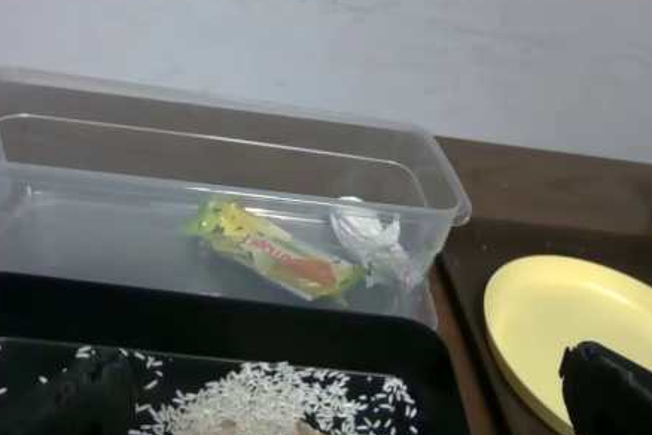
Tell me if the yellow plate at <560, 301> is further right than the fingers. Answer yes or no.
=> Yes
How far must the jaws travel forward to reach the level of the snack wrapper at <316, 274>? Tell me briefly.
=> 17.1 centimeters.
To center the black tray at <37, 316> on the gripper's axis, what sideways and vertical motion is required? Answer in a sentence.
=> It's 16.8 centimeters left and 10.1 centimeters down in the gripper's frame.
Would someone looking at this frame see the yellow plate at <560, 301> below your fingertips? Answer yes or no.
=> No.
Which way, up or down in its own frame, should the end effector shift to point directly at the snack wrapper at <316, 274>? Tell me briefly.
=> Move the gripper down.
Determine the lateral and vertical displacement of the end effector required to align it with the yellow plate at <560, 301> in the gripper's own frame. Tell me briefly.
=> Move the gripper 17.1 centimeters right and 16.8 centimeters down.
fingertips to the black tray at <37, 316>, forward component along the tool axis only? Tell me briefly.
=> 13.7 centimeters more.
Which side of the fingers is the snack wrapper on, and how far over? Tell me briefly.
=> My estimate is 1.7 centimeters left.
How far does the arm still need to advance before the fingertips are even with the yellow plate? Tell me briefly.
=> Something like 23.7 centimeters.
